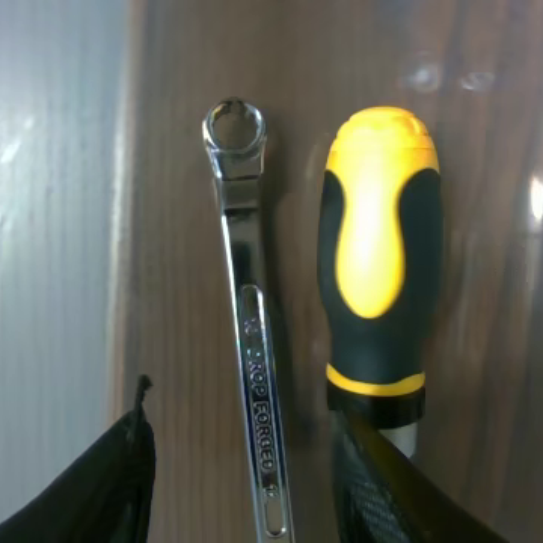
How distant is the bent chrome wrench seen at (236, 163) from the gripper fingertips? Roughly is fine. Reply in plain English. The distance separating the bent chrome wrench seen at (236, 163) from the fingertips is 3 in.
